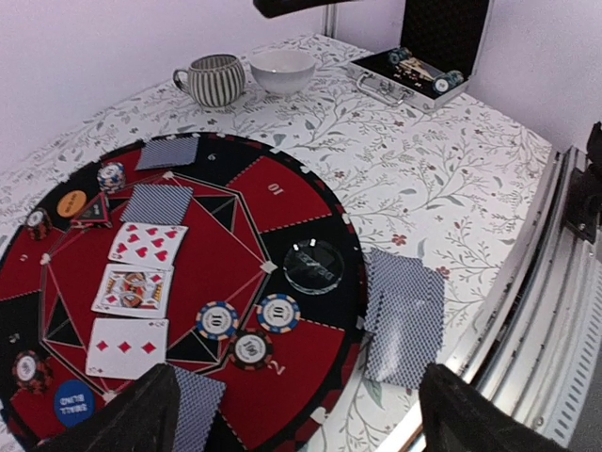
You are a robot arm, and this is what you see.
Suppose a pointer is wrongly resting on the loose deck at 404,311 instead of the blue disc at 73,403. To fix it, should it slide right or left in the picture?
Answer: Left
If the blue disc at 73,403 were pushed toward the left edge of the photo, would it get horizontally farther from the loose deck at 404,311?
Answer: Yes
